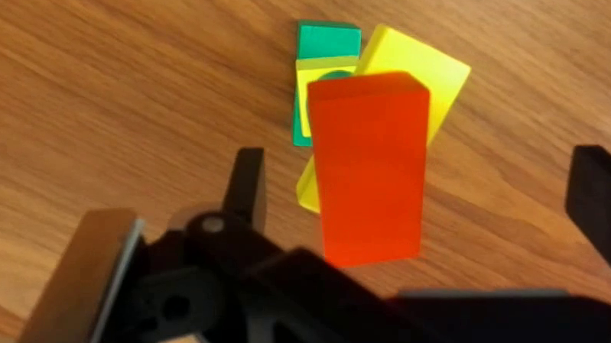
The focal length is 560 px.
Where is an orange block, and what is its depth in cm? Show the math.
Pixel: (367, 109)
Endpoints: (317, 175), (425, 163)
Size in pixels = sqrt((425 - 317)**2 + (175 - 163)**2) = 109 px
True size ~ 2.8 cm
Depth = focal length * true size / size in pixels = 560 * 2.8 / 109 = 14.4 cm
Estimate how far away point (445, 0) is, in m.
0.29
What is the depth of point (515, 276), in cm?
33.4
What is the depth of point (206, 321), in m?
0.12
